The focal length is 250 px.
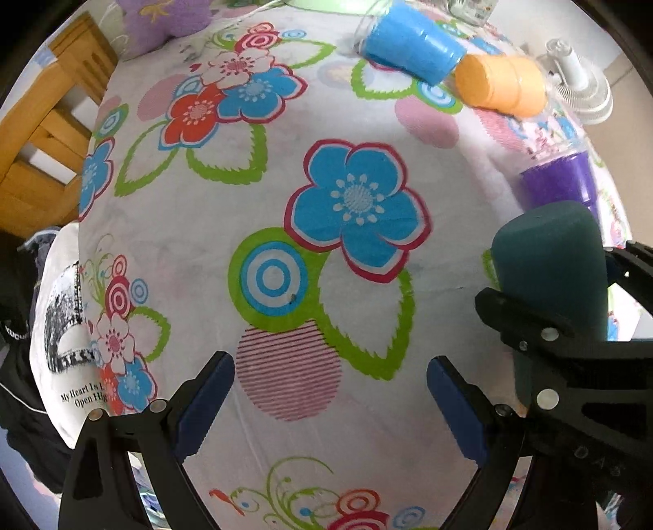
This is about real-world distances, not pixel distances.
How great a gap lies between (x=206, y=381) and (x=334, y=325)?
0.07m

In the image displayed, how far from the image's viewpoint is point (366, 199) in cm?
14.3

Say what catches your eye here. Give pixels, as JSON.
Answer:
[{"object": "wooden chair", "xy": [37, 135]}]

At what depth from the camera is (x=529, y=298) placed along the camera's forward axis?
0.258 feet

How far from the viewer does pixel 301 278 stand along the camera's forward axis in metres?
0.14

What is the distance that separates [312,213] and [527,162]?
0.684 feet

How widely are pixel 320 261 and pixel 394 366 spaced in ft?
0.24

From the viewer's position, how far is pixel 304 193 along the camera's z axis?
14.1 centimetres

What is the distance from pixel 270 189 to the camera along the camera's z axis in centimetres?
14.0

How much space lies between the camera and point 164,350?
0.415ft

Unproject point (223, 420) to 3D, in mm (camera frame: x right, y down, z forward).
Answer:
(-63, 82, 124)

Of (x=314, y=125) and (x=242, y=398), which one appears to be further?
(x=314, y=125)

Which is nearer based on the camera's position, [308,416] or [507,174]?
[308,416]

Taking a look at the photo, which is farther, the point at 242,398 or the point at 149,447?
the point at 242,398

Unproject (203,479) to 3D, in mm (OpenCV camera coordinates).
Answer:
(-87, 135, 117)

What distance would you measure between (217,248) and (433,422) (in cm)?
17.0

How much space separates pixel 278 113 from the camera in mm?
147

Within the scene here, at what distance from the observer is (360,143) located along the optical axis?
0.15m
